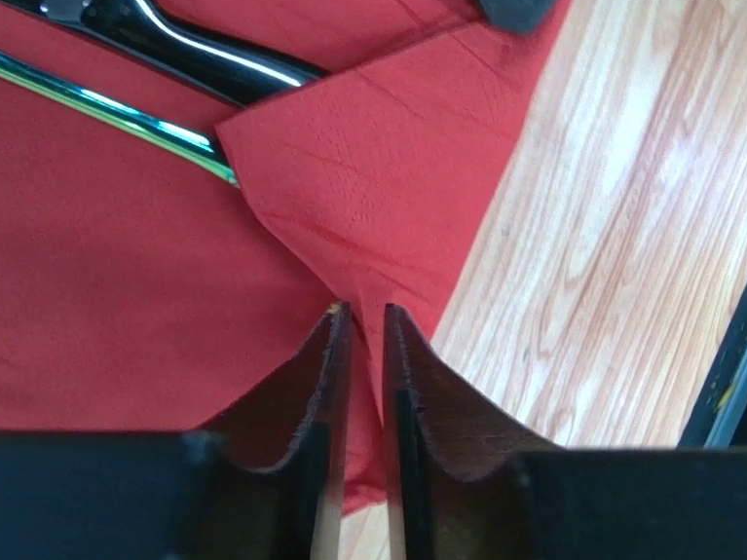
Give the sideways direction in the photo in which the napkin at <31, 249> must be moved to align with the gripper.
right
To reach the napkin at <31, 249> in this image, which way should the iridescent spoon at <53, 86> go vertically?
down
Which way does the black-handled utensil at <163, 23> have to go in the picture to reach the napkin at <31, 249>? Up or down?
down
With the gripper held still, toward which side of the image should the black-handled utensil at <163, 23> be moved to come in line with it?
right
